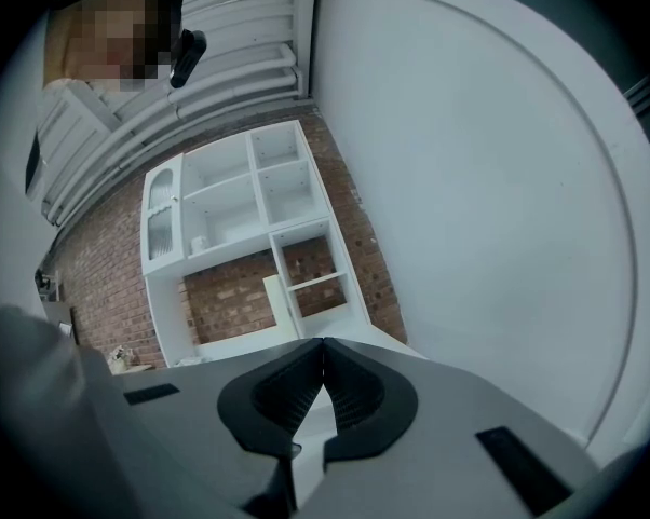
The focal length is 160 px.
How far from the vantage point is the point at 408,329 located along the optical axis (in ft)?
2.928

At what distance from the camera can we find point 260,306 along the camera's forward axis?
0.879 meters

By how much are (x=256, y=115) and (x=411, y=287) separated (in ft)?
5.746

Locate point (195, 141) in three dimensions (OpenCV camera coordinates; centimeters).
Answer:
(-110.2, -98.6, 98.6)

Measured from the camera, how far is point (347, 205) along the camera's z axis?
101.3 cm

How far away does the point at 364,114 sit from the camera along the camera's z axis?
642mm

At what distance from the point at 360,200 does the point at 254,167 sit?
0.668 metres

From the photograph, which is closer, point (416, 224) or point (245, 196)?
point (416, 224)

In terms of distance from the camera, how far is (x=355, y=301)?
68.3cm

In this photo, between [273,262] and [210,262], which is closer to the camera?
[210,262]

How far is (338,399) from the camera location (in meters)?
0.085

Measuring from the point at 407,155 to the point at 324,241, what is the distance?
0.617m

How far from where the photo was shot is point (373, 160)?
741mm

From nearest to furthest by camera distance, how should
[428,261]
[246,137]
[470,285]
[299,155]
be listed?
1. [470,285]
2. [428,261]
3. [246,137]
4. [299,155]

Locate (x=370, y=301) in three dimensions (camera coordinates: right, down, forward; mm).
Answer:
(273, 253, 936)

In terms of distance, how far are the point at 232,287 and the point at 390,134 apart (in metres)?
1.111

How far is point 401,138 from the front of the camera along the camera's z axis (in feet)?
1.662
